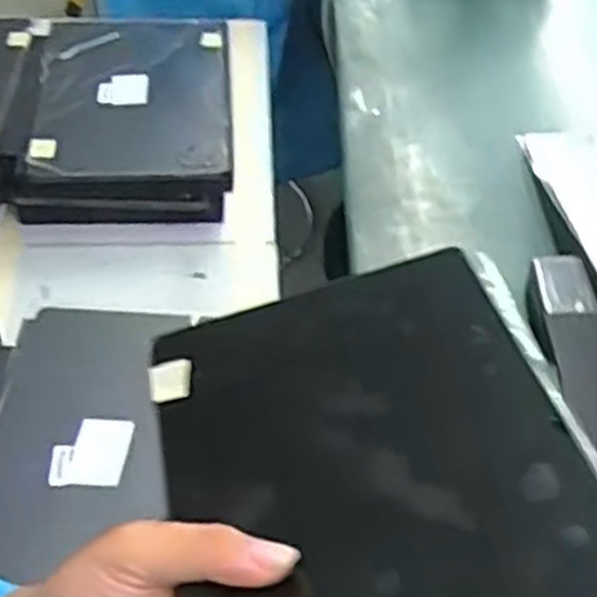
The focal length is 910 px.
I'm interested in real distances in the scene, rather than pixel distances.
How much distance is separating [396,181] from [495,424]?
32.6 centimetres

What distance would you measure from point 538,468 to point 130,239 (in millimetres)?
512

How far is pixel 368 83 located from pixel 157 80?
0.705 ft

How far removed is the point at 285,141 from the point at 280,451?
3.713ft

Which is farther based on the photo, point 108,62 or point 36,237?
point 108,62

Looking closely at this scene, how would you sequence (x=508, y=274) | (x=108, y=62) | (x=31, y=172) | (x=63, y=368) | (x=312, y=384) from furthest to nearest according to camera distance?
(x=108, y=62) → (x=31, y=172) → (x=63, y=368) → (x=508, y=274) → (x=312, y=384)

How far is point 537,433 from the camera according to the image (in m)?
0.359

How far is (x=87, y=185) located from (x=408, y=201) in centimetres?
27.2

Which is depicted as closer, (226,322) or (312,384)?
(312,384)

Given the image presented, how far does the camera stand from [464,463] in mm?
354

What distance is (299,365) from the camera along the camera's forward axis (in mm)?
417

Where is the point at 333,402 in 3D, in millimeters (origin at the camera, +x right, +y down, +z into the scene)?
(15, 46, 396)

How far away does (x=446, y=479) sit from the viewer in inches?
13.83

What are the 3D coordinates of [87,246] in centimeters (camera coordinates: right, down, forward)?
(-18.0, -4.4, 77.8)

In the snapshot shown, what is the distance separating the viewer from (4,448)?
0.605 meters

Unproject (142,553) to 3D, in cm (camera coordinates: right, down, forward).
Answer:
(-5.7, 9.4, 33.4)

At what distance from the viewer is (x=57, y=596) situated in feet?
1.107

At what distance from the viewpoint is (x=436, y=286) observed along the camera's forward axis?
0.436m

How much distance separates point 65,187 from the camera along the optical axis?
75.0cm

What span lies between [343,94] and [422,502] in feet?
1.523

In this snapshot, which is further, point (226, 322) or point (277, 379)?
point (226, 322)

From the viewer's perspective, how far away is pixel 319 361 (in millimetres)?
416

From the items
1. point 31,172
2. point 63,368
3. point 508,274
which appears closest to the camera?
point 508,274
